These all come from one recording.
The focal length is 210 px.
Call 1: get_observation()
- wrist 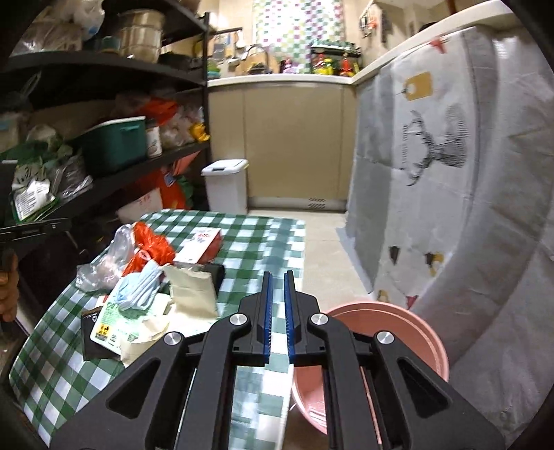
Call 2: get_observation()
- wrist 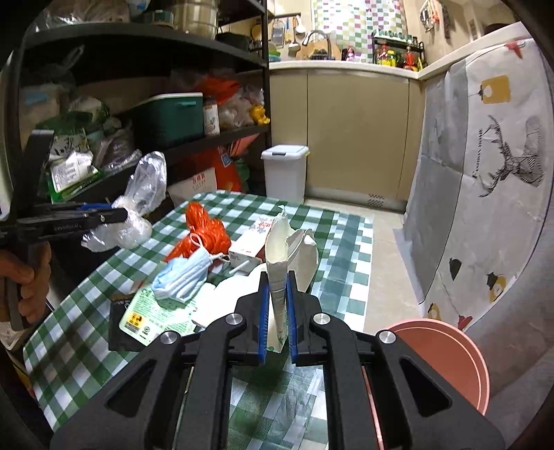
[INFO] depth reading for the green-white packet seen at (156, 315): 21 centimetres
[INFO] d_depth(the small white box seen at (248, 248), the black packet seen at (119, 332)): 12 centimetres
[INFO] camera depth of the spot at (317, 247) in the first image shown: 101 centimetres
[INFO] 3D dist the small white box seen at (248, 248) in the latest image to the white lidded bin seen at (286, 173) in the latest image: 73 centimetres
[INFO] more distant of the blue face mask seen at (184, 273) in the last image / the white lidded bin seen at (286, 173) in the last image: the white lidded bin
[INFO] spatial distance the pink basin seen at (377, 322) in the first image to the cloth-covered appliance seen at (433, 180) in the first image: 31 centimetres
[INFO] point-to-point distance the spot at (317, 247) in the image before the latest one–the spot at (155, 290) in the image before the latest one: 83 centimetres
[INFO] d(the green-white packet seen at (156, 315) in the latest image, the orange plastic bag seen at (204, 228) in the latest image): 16 centimetres
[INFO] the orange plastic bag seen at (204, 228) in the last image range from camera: 34 centimetres
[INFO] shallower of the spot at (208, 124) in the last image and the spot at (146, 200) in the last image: the spot at (146, 200) in the last image
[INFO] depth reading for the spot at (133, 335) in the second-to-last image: 21 centimetres
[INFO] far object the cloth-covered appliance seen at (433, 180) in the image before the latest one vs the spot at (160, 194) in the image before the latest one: the spot at (160, 194) in the image before the latest one
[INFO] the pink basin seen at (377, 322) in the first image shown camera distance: 33 centimetres
